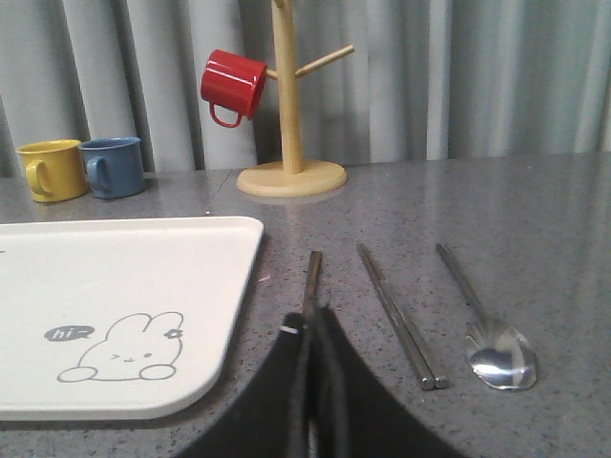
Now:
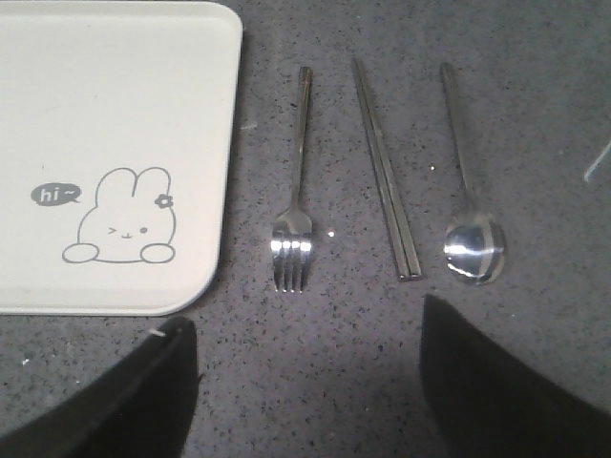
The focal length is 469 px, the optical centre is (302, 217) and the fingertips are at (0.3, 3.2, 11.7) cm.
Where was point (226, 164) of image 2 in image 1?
[239, 306]
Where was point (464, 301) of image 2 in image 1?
[502, 405]
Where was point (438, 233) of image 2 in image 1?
[459, 350]
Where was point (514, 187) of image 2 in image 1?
[529, 316]
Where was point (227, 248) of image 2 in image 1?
[232, 368]
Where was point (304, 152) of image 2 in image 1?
[314, 297]
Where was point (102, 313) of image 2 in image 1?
[84, 416]
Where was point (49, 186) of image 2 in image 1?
[64, 328]
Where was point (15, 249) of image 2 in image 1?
[12, 373]
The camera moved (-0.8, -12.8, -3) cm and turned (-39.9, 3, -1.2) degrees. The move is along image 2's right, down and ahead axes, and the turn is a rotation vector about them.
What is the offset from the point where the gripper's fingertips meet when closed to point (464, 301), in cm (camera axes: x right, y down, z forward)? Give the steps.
Match in image 1: (502, 405)
Lens distortion: small
Without the rotation = (502, 405) rotated by (39.9, -3, 1.2) degrees = (468, 68)
Parallax in y = 68 − 301 = -233 px
Pixels from centre = 68 − 217 = -149 px
Depth = (focal length × move down − pixels from centre × move ahead) ÷ parallax = (469 × (-12.8) − (-149) × (-3)) ÷ (-233) = (-6003.2 − 447) ÷ (-233) = -6450.2 ÷ (-233) = 27.7 cm
Right of the camera = (x − centre x) × depth ÷ focal length = (464 − 302) × 27.7 ÷ 469 = 9.6 cm
Down from the camera = (y − centre y) × depth ÷ focal length = (301 − 217) × 27.7 ÷ 469 = 5.0 cm
From the fingertips = (right, down, depth) − fingertips = (9.6, 5.0, 27.7) − (0.3, 3.2, 11.7) = (9.3, 1.8, 16.0) cm
Between the fingers? no
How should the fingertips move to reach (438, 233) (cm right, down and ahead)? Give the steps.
Match in image 1: (459, 350)
Lens distortion: small
Without the rotation = (459, 350) rotated by (39.9, -3, 1.2) degrees = (439, 11)
Parallax in y = 11 − 233 = -222 px
Pixels from centre = 11 − 217 = -206 px
Depth = (focal length × move down − pixels from centre × move ahead) ÷ parallax = (469 × (-12.8) − (-206) × (-3)) ÷ (-222) = (-6003.2 − 618) ÷ (-222) = -6621.2 ÷ (-222) = 29.8 cm
Right of the camera = (x − centre x) × depth ÷ focal length = (438 − 302) × 29.8 ÷ 469 = 8.6 cm
Down from the camera = (y − centre y) × depth ÷ focal length = (233 − 217) × 29.8 ÷ 469 = 1.0 cm
From the fingertips = (right, down, depth) − fingertips = (8.6, 1.0, 29.8) − (0.3, 3.2, 11.7) = (8.3, -2.2, 18.1) cm
Between the fingers? no
